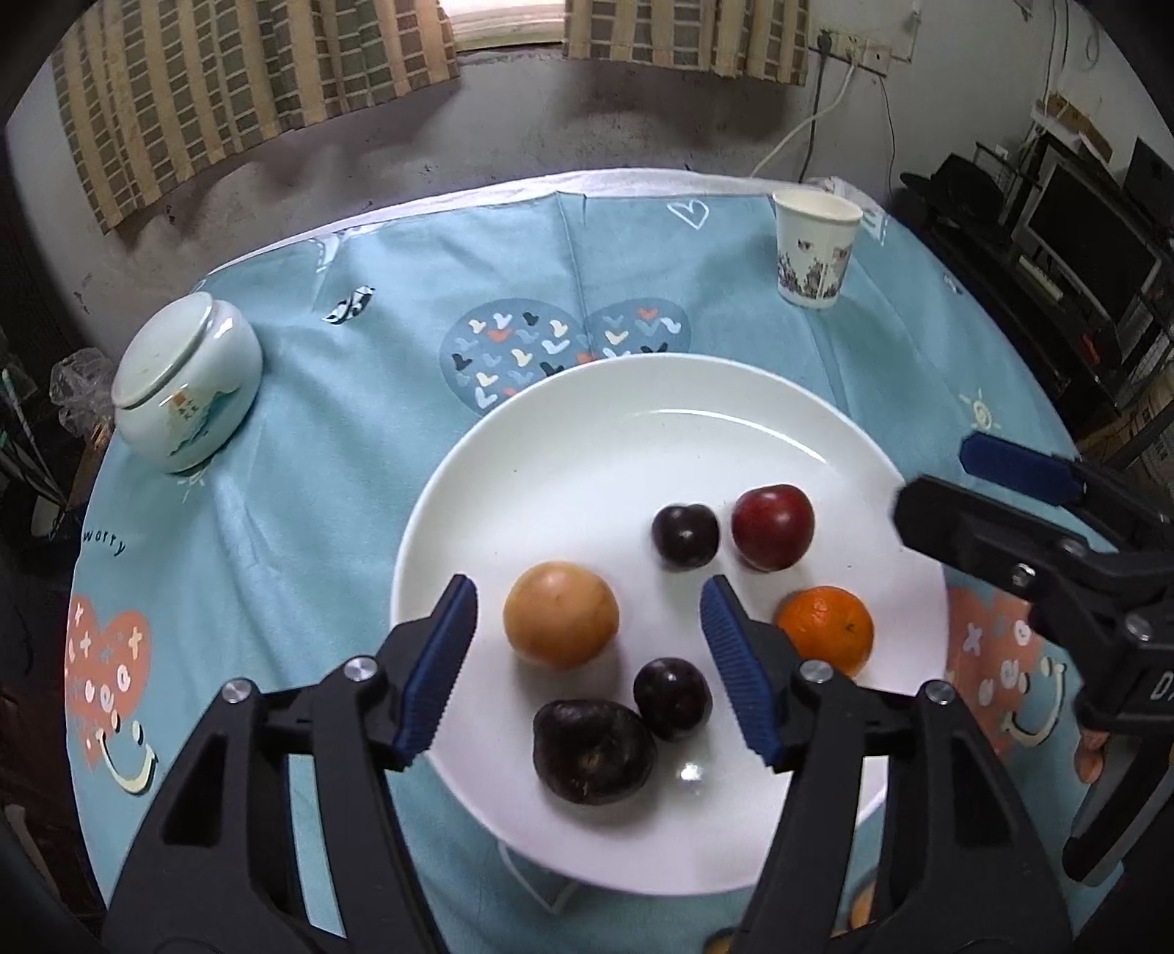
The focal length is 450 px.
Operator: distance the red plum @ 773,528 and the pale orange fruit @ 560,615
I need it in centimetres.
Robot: approx 9.3 centimetres
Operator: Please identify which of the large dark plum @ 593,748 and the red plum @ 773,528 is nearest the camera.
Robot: The large dark plum, I think.
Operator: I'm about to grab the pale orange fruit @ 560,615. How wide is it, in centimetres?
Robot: 4.4 centimetres wide.
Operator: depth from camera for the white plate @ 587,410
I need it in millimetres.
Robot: The depth is 232 millimetres.
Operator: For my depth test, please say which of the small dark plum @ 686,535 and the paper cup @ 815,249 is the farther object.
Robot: Probably the paper cup.
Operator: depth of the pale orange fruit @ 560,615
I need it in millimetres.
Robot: Roughly 161 millimetres from the viewpoint.
